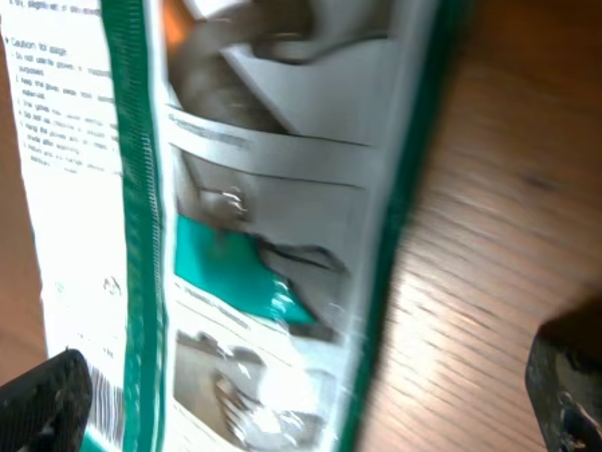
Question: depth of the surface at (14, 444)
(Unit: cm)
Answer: Approximately 7.2 cm.

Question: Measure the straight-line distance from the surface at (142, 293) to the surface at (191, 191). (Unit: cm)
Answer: Approximately 4.5 cm.

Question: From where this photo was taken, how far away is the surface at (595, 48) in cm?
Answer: Approximately 7.3 cm.

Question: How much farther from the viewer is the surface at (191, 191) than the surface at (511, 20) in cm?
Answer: Approximately 3.3 cm.

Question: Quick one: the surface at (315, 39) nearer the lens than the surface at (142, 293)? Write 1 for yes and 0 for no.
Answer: 1

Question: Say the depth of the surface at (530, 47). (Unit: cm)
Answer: Approximately 7.7 cm.

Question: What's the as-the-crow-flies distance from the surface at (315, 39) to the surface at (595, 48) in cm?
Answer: Approximately 5.0 cm.

